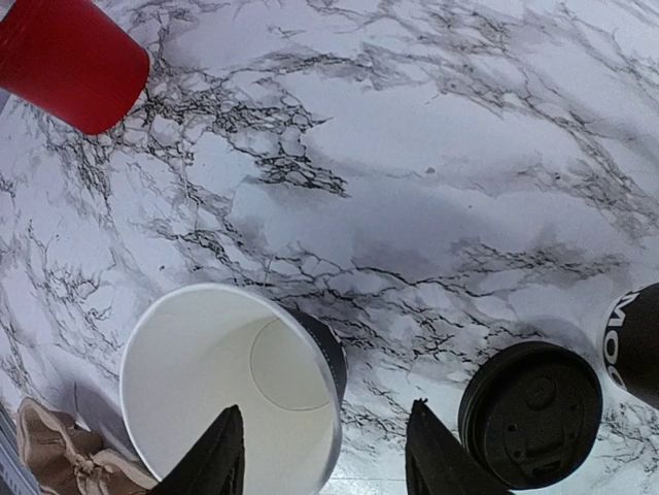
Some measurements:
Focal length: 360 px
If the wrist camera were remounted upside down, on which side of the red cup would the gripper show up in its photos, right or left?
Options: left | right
left
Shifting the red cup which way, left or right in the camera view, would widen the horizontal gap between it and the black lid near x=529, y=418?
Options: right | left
left
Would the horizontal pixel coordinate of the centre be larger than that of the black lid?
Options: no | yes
no
